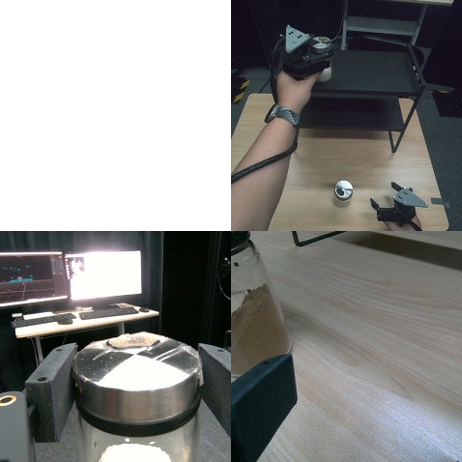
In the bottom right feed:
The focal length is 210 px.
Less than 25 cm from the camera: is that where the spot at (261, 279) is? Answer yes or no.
Yes.
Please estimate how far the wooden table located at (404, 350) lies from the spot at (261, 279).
11.9 cm.
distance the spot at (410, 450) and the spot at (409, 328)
11.3 cm.
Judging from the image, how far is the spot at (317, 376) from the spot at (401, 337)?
8.2 cm.
